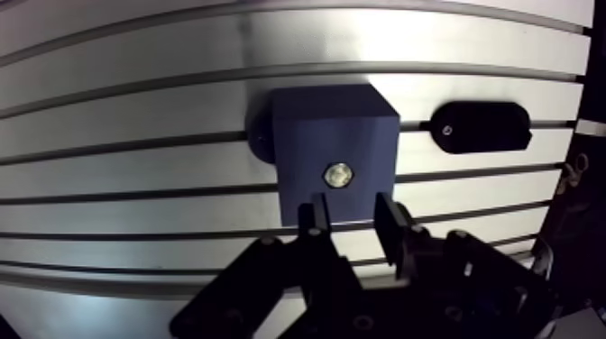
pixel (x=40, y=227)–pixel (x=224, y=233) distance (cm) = 22
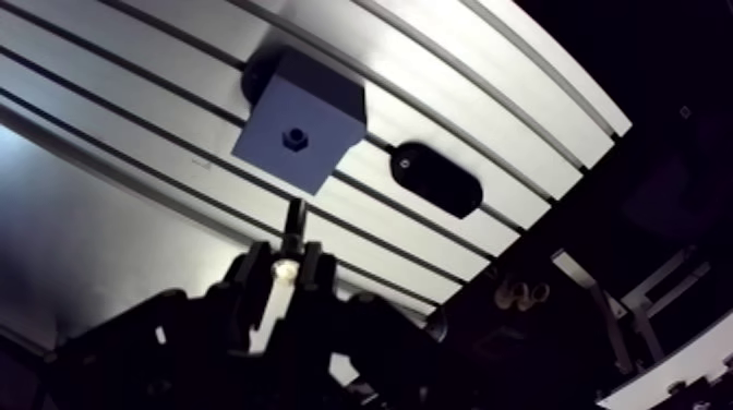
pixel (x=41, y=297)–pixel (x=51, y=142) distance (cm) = 31
